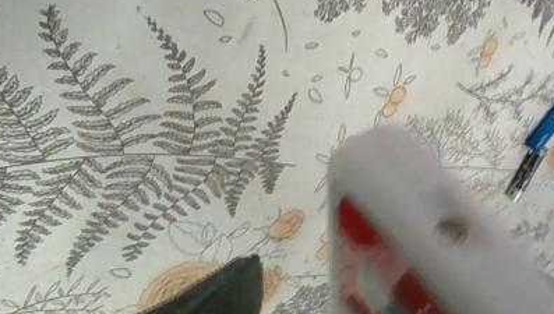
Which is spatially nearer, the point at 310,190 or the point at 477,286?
the point at 477,286

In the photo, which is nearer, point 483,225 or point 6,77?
point 483,225

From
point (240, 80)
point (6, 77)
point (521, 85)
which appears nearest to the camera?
point (6, 77)

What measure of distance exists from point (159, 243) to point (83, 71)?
82 millimetres

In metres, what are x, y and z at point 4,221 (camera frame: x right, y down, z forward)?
(-0.087, 0.022, 0.215)

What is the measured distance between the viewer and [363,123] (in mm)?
279

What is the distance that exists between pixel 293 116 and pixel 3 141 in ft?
0.343

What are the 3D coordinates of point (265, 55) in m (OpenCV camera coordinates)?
(-0.003, -0.038, 0.231)

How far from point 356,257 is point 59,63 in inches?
4.91

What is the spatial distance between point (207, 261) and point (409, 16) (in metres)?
0.140

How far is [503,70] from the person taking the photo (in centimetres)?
31.5

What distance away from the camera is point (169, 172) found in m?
0.238

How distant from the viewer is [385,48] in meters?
0.260

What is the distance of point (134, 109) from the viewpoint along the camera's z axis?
0.712 feet

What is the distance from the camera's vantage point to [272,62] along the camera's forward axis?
235mm

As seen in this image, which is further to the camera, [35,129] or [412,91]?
[412,91]

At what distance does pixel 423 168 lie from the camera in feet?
0.311

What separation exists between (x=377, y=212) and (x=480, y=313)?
0.023 meters

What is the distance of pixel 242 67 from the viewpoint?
0.229 m

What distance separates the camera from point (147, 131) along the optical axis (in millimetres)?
224

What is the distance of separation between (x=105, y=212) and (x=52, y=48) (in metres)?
0.066

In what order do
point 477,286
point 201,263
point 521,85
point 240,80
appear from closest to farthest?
1. point 477,286
2. point 240,80
3. point 201,263
4. point 521,85

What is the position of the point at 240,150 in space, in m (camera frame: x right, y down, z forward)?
(-0.013, -0.002, 0.251)
